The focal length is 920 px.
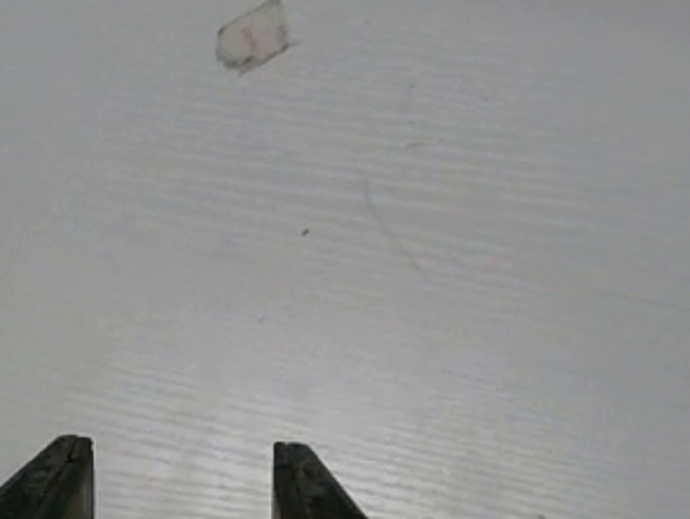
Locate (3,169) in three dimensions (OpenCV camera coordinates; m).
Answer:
(-0.116, -0.031, 0.305)

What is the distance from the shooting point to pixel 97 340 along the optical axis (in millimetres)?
289

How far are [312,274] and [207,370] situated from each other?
0.047 m

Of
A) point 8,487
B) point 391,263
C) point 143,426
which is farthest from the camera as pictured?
point 391,263

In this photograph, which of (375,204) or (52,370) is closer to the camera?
(52,370)

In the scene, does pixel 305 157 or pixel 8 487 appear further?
pixel 305 157

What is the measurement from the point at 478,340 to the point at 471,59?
102mm

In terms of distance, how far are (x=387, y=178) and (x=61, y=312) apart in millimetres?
118

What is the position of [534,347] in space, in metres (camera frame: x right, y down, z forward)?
(0.060, 0.029, 0.305)

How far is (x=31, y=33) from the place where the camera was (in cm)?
32.5

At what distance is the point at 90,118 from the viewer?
1.036 ft

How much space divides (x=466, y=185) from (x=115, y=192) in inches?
4.66

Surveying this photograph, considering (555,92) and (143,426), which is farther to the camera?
(555,92)

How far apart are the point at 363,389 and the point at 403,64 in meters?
0.118

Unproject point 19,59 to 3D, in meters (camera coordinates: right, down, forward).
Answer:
(-0.115, -0.071, 0.321)

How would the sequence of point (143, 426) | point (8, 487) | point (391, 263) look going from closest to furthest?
1. point (8, 487)
2. point (143, 426)
3. point (391, 263)

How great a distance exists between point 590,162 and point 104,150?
166mm

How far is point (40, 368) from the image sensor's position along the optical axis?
0.929 ft

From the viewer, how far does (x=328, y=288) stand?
30.4 cm

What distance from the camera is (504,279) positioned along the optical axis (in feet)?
1.024

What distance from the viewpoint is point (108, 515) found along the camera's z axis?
0.884 ft

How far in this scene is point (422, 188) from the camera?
32.0 cm

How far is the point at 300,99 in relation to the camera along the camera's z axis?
32.7 cm
